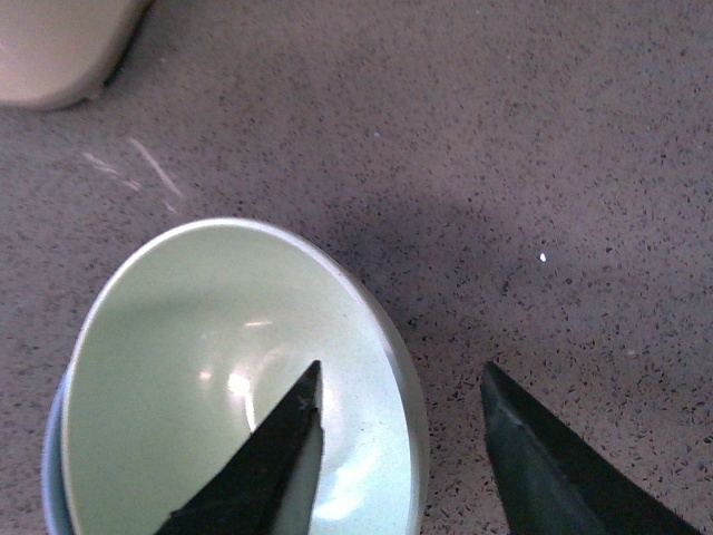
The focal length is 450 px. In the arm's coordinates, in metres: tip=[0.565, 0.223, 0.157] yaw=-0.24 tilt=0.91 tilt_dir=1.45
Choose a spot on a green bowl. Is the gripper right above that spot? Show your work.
Green bowl: pixel (212, 320)
Going straight down, the gripper lands at: (406, 408)
Offset right in the image ≈ -0.078 m
Offset up in the image ≈ 0.031 m
Image right, in the arm's axes = (cos(yaw), sin(yaw)) = (cos(-0.24), sin(-0.24)) = (0.971, -0.238)
Image up, in the arm's axes = (-sin(yaw), cos(yaw)) = (0.238, 0.971)
Move = offset right × image right + offset up × image up = -0.078 × (0.971, -0.238) + 0.031 × (0.238, 0.971) = (-0.068, 0.049) m
Target = tip + move = (0.565, 0.223) + (-0.068, 0.049) = (0.497, 0.272) m
Length of the move = √((-0.068)² + 0.049²) = 0.084 m
Lined up (within 0.02 m)? 0.084 ≥ 0.02, so no
